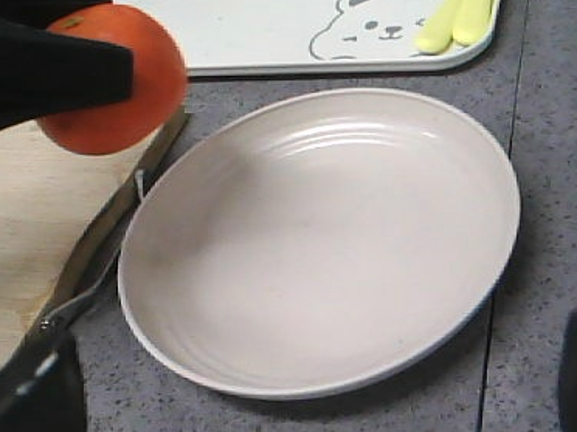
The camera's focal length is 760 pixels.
- Suppose I mirror this picture across its vertical axis. Would the glossy red-orange orange @ (x=104, y=129) then appear on the left or right?
- right
- To centre the glossy red-orange orange @ (x=104, y=129) in the frame, would a left or right pan of the camera help?
- left
